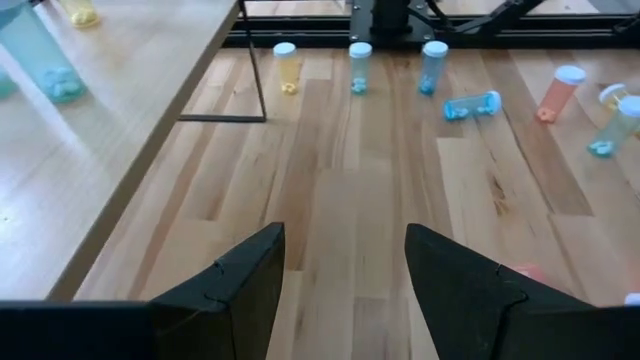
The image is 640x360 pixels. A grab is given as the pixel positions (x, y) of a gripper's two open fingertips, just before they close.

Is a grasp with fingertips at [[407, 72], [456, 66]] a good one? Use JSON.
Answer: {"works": true}

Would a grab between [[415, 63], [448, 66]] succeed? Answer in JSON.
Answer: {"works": true}

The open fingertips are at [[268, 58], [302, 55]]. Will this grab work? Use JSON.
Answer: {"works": false, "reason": "misses"}

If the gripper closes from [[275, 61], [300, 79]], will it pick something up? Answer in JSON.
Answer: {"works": true}

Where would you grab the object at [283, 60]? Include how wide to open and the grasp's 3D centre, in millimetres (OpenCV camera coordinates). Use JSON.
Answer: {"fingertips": [[270, 72], [305, 67]], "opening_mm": 47, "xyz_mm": [-45, -148, 424]}

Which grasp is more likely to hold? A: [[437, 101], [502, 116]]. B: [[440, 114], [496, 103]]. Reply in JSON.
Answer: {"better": "B", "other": "blocked"}

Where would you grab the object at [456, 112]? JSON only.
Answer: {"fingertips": [[437, 107], [502, 110]]}

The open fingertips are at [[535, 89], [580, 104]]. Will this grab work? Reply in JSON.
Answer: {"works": true}

